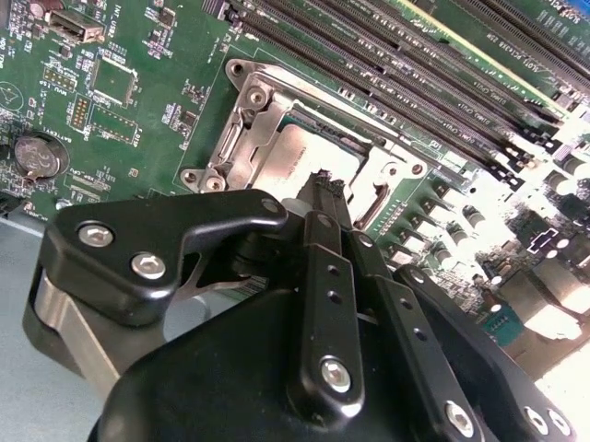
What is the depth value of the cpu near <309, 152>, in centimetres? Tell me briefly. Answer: Along the camera's viewing axis, the cpu near <309, 152> is 16.2 cm out.
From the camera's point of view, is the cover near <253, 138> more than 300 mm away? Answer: no
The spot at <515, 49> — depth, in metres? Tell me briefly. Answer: From the viewpoint of this photo, the spot at <515, 49> is 0.147 m away.
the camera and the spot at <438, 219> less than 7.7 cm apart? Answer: no
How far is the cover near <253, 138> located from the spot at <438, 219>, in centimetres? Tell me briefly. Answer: The straight-line distance between the cover near <253, 138> and the spot at <438, 219> is 9.9 cm.
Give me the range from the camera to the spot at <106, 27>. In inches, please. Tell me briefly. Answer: The distance between the lens and the spot at <106, 27> is 5.7 in.
